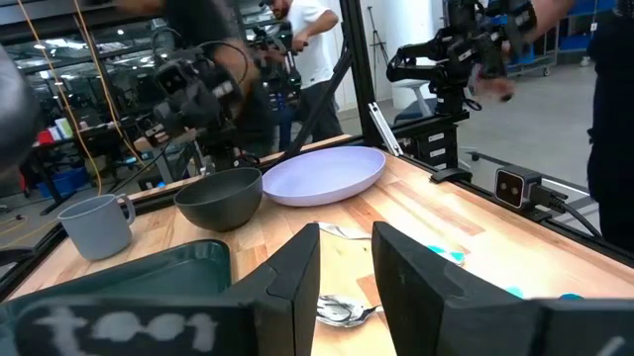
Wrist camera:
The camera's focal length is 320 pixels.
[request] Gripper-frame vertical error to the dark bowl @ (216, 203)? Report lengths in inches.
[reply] down: 5.6
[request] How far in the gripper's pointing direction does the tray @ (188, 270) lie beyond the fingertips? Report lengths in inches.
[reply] 10.9
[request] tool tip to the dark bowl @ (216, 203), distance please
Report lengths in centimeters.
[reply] 41.2
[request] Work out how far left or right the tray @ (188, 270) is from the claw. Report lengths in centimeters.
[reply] left: 19.2
